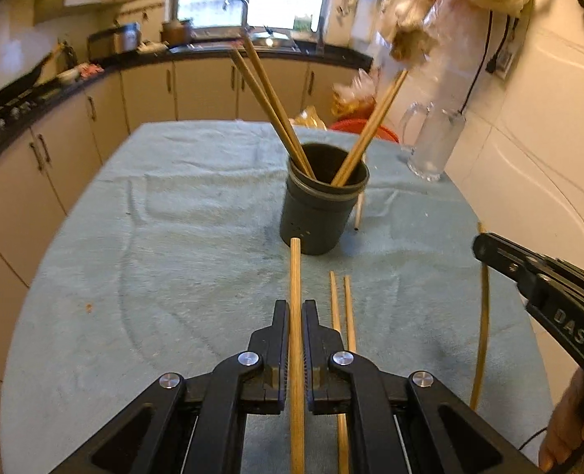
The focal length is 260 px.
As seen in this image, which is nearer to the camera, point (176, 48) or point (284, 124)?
point (284, 124)

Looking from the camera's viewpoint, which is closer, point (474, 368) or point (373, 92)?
point (474, 368)

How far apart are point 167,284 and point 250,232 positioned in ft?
0.38

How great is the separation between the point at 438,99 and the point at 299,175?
743 mm

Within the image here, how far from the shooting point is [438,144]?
16.51 inches

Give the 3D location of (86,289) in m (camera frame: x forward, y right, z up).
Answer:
(0.215, -0.232, -0.057)

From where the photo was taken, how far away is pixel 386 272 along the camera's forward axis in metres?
0.29

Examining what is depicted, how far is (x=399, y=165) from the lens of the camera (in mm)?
489

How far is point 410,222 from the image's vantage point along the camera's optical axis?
364 mm

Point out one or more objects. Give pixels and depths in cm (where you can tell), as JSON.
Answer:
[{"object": "pale blue cloth", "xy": [172, 235], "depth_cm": 28.6}, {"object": "wooden chopstick", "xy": [295, 272]}, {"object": "dark round holder", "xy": [318, 218], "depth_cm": 25.3}]

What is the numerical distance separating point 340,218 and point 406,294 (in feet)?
0.40

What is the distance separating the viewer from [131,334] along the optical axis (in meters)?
0.20

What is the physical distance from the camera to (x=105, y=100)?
3.128 feet

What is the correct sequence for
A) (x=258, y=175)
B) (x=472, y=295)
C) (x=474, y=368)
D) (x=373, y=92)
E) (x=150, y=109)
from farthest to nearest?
(x=150, y=109) > (x=373, y=92) > (x=258, y=175) > (x=472, y=295) > (x=474, y=368)

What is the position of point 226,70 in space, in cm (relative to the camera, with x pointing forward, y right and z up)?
(113.0, -35.1, 89.2)

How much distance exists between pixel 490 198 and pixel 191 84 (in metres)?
1.46

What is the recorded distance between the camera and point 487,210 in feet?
1.61

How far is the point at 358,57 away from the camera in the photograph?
125.3cm
